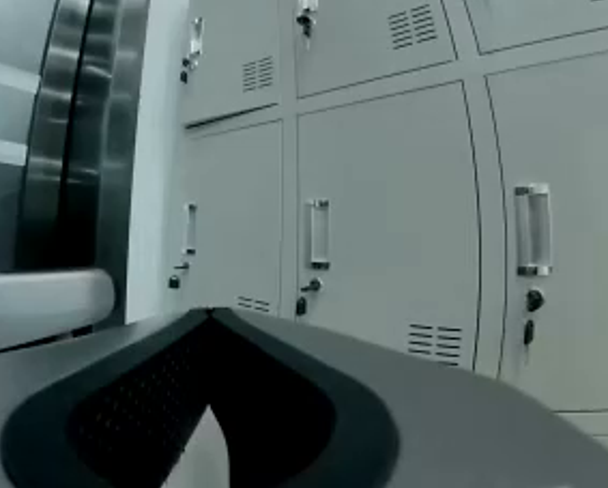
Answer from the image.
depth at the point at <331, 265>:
51.8 cm.
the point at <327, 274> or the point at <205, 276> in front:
The point at <327, 274>.
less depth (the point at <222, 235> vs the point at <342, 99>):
The point at <342, 99>.
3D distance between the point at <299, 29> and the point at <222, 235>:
42.7 cm.
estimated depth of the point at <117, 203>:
58.9 cm.
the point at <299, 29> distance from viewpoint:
52.3 cm.
